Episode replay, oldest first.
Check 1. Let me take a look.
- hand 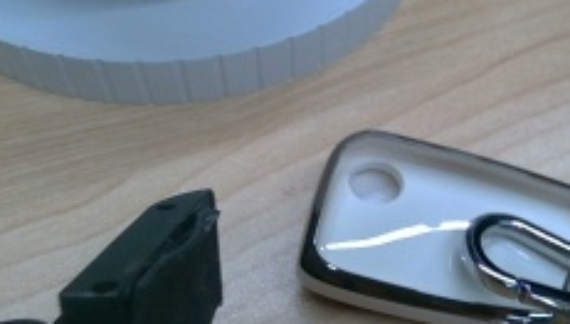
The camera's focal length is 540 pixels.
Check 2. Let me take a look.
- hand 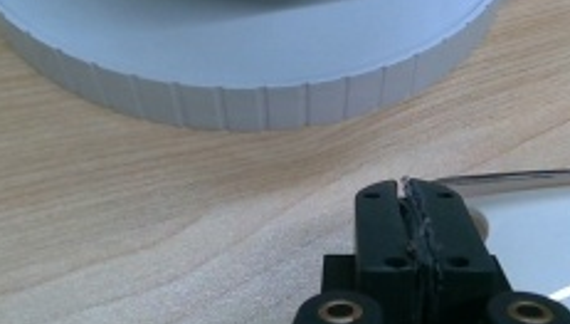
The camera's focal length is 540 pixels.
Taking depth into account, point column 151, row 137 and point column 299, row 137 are 3.7 cm apart.
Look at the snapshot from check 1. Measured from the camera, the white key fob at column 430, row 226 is 12.3 cm away.
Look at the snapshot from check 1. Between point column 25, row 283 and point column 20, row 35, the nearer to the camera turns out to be point column 25, row 283.
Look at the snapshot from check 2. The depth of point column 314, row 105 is 13.5 cm.
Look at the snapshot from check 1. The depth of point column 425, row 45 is 16.8 cm.
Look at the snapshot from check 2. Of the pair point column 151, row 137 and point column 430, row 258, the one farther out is point column 151, row 137.
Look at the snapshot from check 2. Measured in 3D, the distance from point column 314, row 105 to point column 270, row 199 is 2.6 cm.
